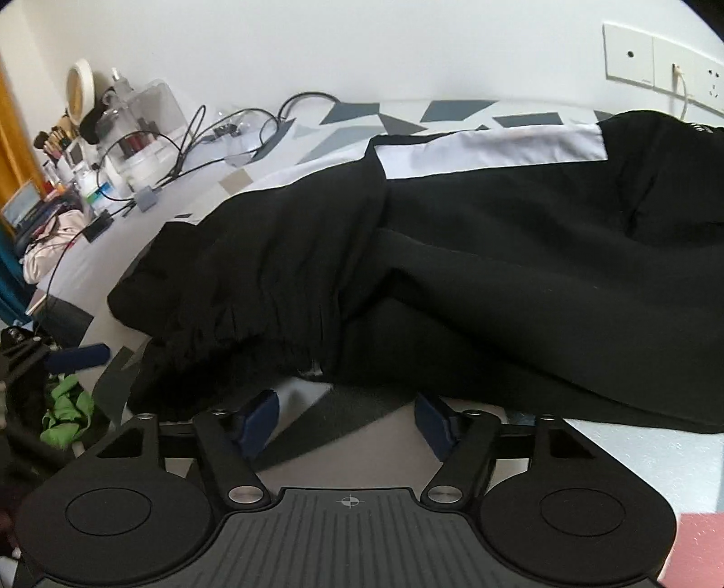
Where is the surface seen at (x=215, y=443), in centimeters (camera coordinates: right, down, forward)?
(-3.2, 3.2, 7.6)

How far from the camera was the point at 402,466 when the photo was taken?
161 millimetres

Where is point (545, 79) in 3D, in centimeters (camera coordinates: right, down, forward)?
(30.9, -36.8, 36.5)

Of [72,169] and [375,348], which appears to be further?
[72,169]

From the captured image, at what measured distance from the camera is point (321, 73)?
20.67 inches

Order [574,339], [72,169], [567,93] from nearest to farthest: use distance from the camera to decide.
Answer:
[574,339] < [567,93] < [72,169]

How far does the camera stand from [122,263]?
451 mm

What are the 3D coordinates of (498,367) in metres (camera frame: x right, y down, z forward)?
(0.068, 0.023, 0.142)

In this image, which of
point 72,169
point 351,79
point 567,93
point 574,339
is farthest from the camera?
point 72,169

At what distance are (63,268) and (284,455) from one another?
78.1cm

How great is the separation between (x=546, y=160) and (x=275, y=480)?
294mm

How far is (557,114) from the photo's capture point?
343 millimetres

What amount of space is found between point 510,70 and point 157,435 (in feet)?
1.98

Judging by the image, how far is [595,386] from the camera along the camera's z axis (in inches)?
4.83

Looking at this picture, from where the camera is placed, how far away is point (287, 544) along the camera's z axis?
4.5 cm

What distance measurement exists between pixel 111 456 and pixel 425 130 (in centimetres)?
46.6

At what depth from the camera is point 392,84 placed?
1.637 feet

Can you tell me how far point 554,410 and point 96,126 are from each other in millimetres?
1035

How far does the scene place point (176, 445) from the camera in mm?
81

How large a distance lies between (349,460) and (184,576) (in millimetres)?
144

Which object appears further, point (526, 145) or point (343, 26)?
point (343, 26)

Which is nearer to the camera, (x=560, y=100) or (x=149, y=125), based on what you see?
(x=560, y=100)

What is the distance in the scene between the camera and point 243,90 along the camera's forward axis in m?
0.61
